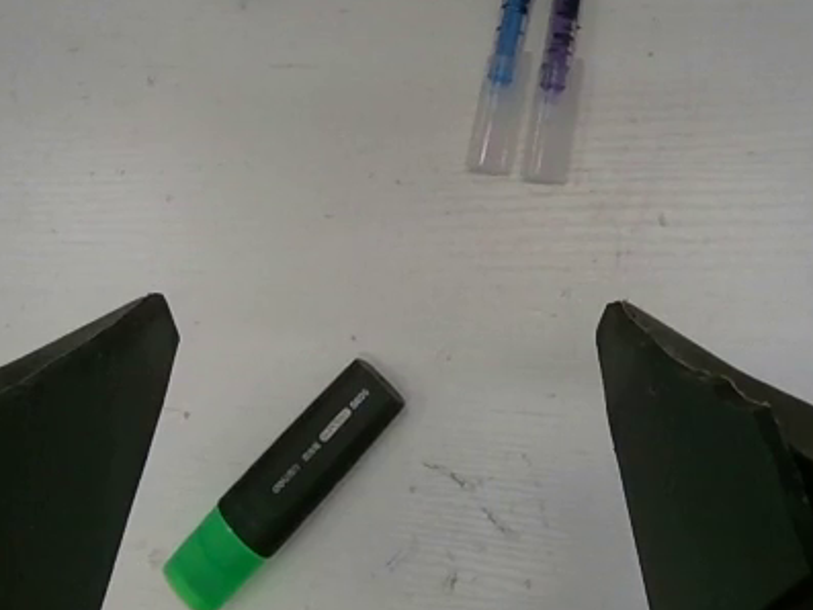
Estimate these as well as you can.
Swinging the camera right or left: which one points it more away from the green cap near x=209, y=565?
Right.

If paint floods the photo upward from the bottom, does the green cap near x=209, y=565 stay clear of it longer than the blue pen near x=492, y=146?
No.

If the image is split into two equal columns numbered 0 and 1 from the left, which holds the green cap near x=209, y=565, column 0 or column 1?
Column 0.

